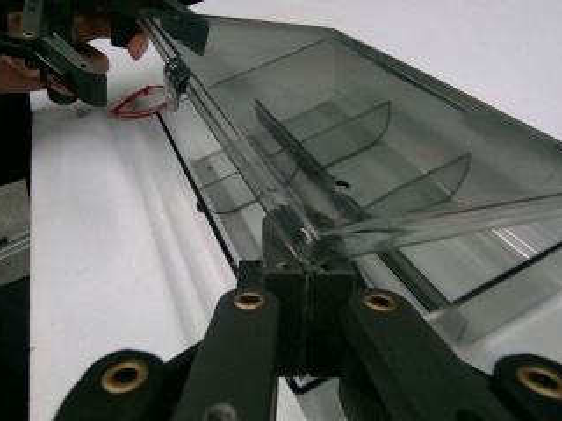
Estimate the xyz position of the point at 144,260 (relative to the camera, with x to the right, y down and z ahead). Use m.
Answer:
(-0.075, 0.027, 0.205)

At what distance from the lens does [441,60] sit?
0.285m

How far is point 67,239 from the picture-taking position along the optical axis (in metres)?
0.226

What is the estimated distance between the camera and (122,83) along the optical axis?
14.24 inches

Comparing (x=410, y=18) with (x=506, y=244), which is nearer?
(x=506, y=244)

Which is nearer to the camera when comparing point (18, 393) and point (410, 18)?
point (18, 393)

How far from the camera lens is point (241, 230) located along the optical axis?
207mm

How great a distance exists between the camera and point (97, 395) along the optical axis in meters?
0.048

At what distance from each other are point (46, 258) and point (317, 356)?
205mm

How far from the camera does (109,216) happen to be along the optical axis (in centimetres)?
23.5

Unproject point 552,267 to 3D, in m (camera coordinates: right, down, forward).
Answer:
(0.089, 0.019, 0.131)

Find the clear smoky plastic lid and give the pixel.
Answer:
(410, 113)

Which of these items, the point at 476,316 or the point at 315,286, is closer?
the point at 315,286

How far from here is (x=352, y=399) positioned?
0.069 metres

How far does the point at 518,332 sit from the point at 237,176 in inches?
6.31

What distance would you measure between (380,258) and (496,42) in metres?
0.212

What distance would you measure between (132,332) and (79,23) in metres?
0.229

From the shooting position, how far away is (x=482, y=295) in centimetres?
11.7
